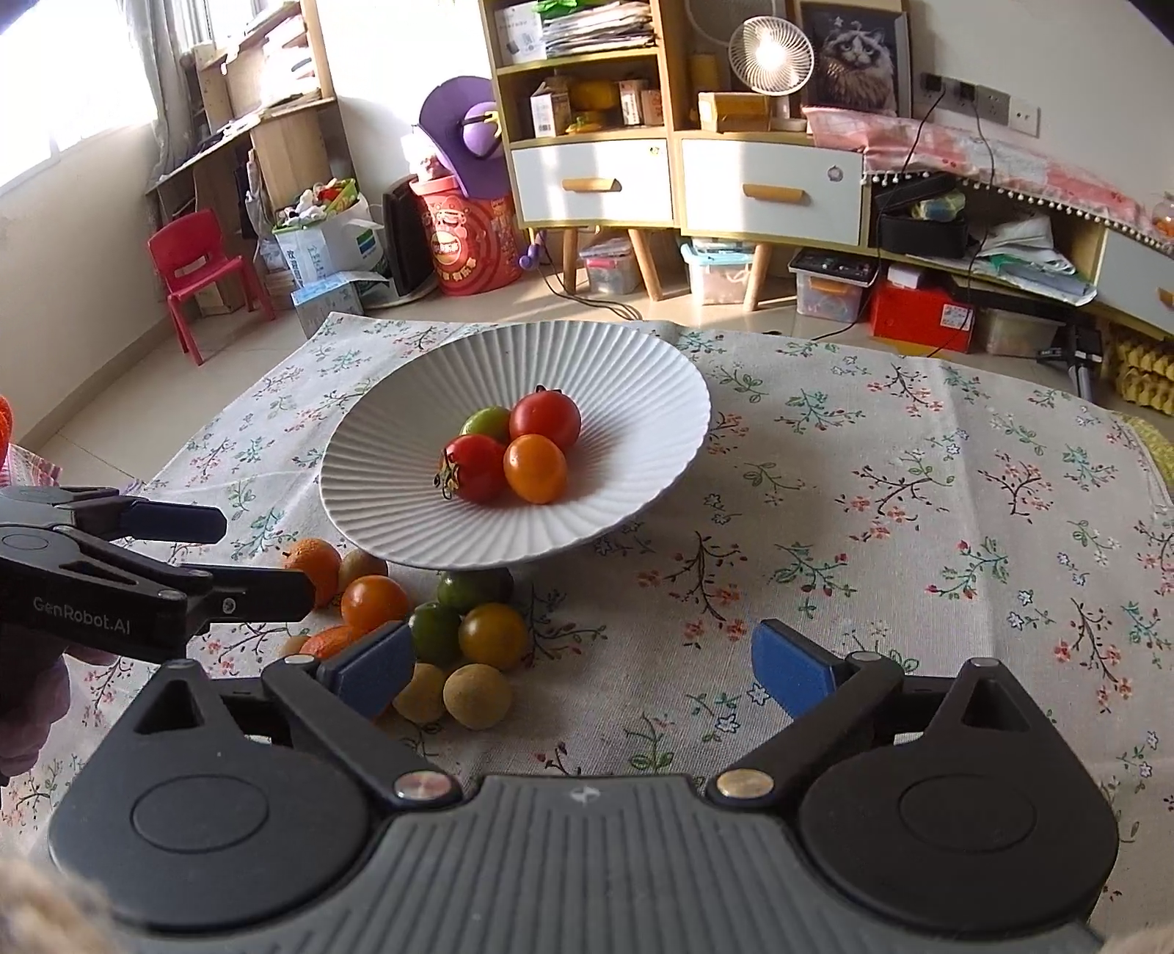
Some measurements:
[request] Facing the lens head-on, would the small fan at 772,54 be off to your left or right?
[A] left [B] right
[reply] A
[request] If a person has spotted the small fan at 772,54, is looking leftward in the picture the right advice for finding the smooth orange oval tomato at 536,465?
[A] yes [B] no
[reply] A
